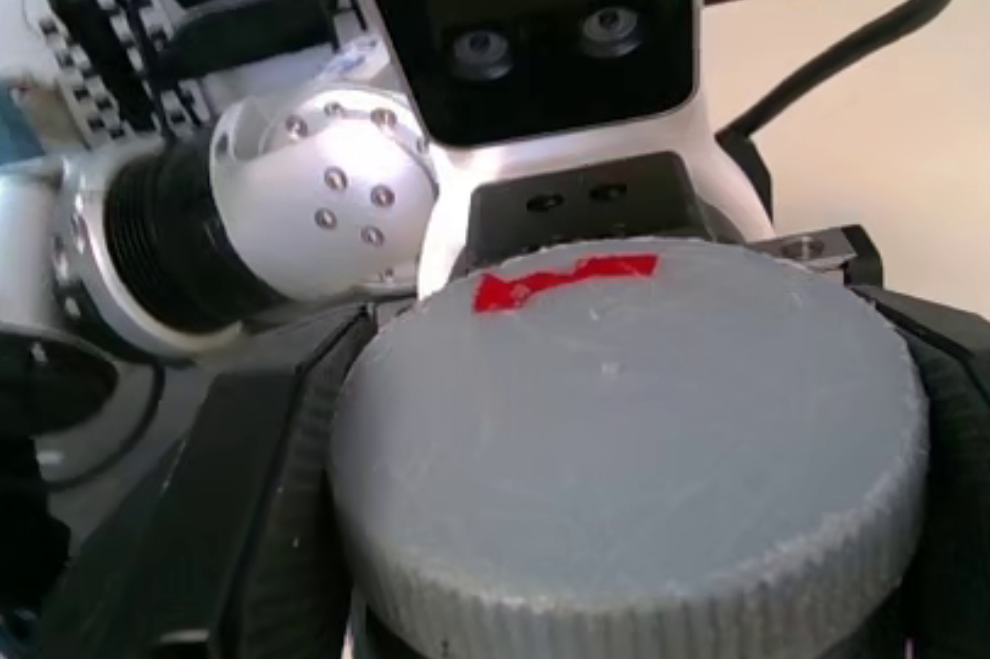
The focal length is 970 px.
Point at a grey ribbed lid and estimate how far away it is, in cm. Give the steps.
Position in the image: (623, 489)
Opposite edges: (332, 471), (922, 471)
Size in pixels = 922 - 332 = 590 px
Physical size ≈ 4.5 cm
Distance from the camera = focal length × physical size / size in pixels = 970 × 4.5 / 590 = 7.4 cm
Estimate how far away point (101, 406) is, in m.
0.298
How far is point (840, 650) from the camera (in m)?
0.072
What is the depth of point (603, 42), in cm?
13.3
